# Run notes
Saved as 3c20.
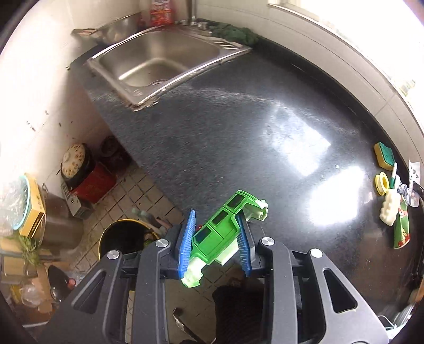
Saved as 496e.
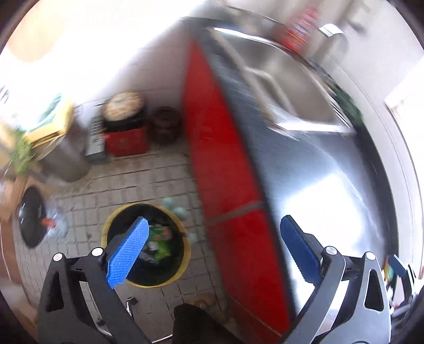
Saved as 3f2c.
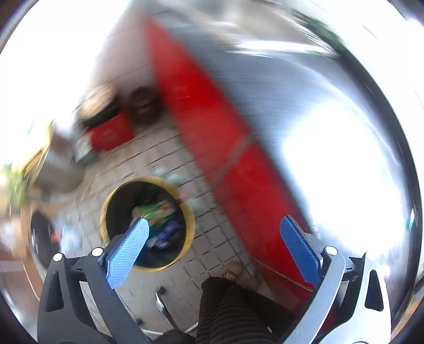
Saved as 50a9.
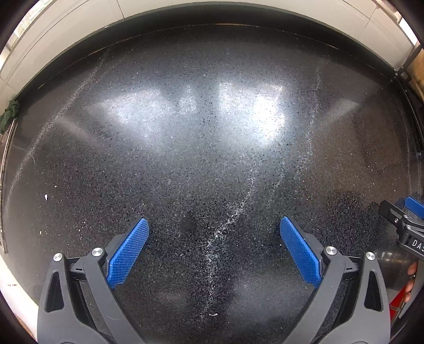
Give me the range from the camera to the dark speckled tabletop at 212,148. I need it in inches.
9.9 inches

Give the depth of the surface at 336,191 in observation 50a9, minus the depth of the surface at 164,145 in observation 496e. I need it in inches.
-32.3 inches

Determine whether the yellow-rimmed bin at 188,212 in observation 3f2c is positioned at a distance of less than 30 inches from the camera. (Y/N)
Y

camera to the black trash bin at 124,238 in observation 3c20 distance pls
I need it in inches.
21.2 inches

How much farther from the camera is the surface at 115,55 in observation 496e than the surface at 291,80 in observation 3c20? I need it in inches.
8.1 inches

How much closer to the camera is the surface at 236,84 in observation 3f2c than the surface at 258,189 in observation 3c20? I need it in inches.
1.9 inches

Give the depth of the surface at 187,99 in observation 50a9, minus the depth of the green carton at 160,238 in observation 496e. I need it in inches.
-10.6 inches

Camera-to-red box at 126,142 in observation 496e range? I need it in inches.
32.7 inches

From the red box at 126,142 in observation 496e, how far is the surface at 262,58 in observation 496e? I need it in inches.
32.5 inches

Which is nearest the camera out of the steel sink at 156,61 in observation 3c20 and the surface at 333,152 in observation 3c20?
the surface at 333,152 in observation 3c20

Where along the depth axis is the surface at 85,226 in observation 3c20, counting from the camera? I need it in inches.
34.1 inches

